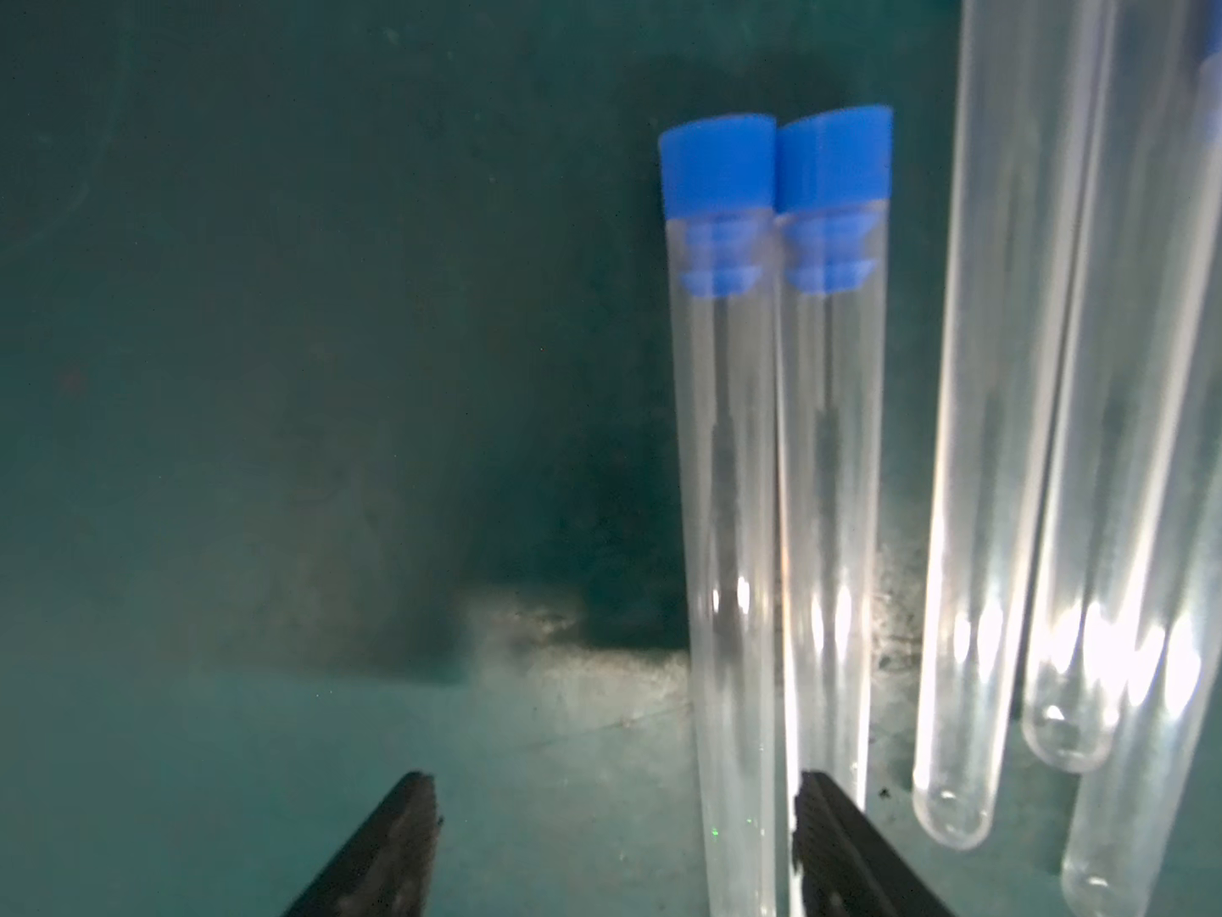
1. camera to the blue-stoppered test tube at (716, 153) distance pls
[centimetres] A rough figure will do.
8 cm
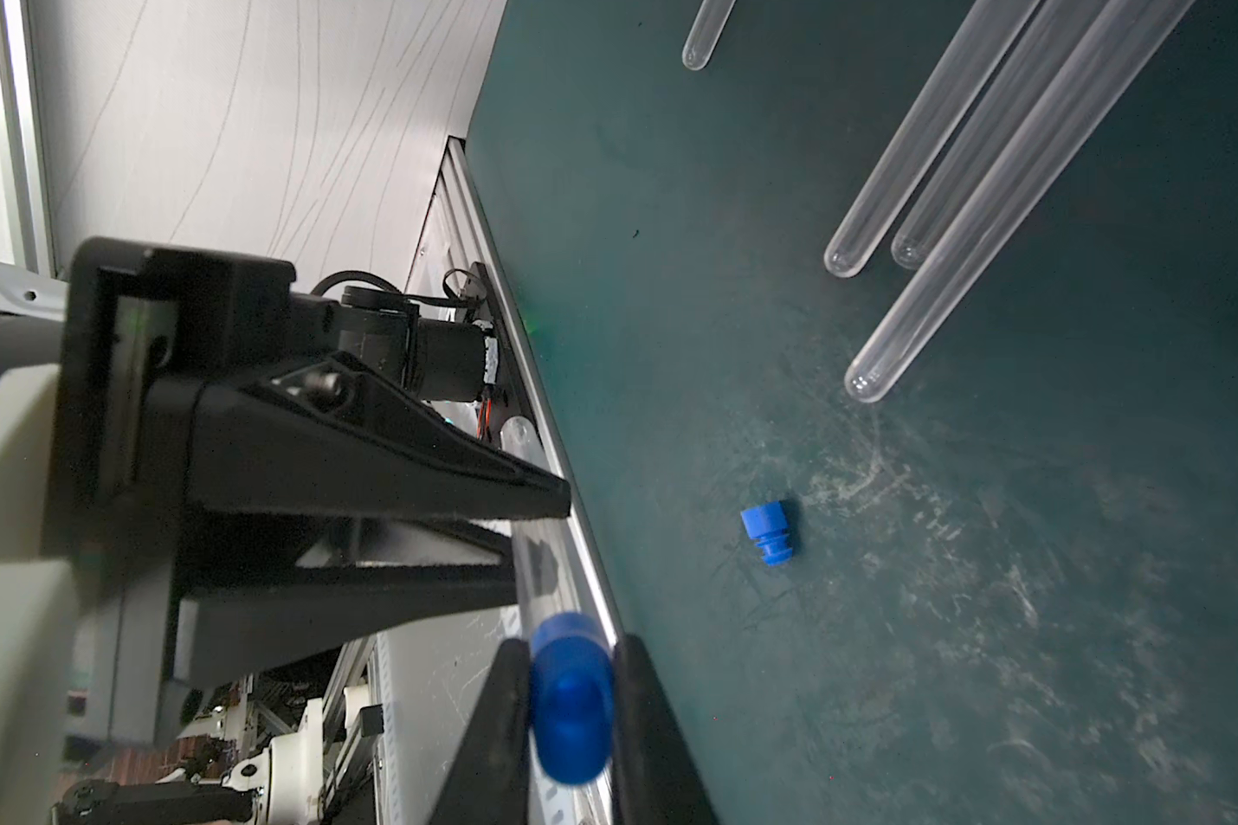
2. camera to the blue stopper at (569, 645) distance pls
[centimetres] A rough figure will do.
9 cm
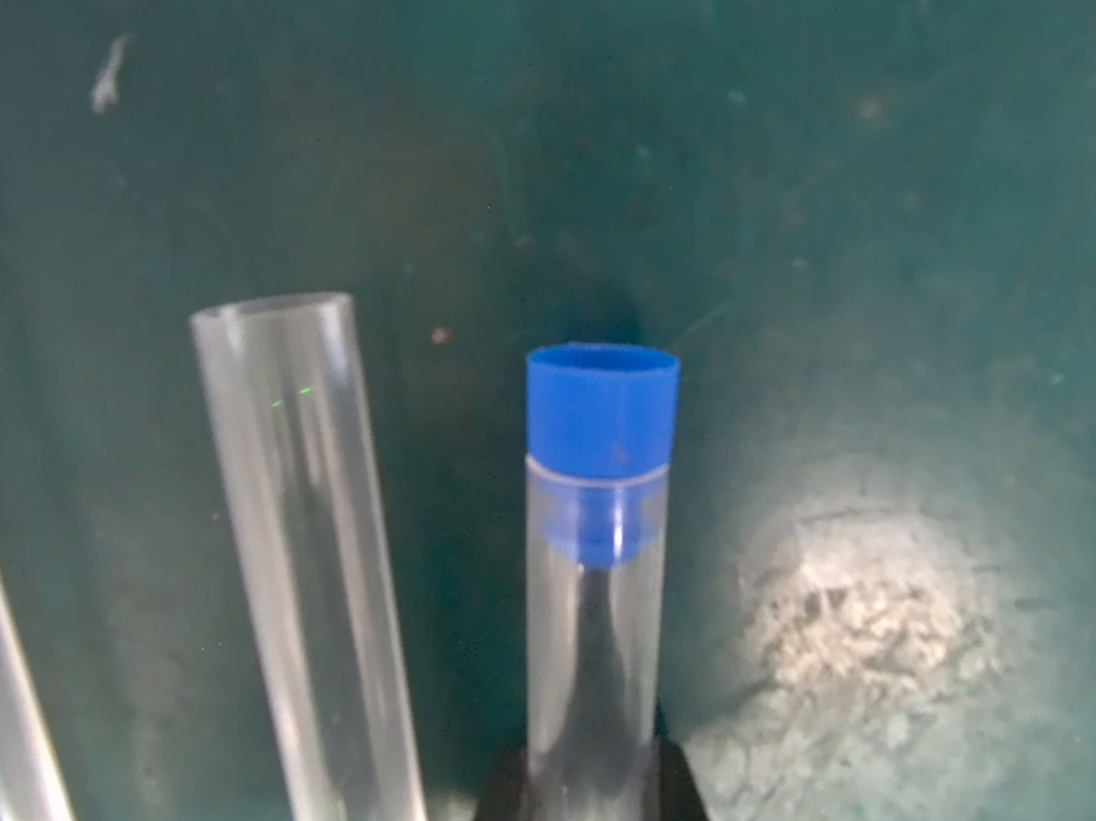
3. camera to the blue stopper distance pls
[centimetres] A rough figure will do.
7 cm
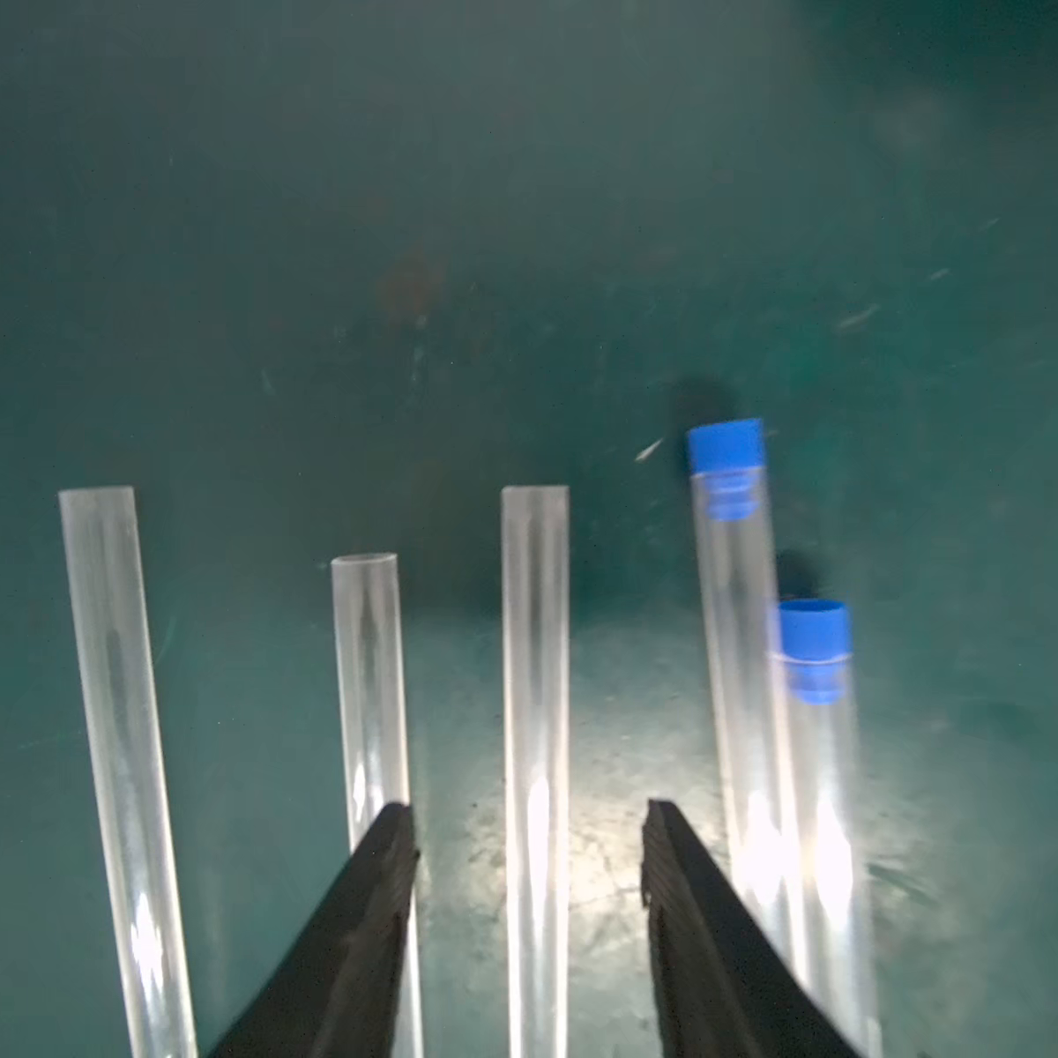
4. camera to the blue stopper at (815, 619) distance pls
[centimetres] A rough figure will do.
13 cm
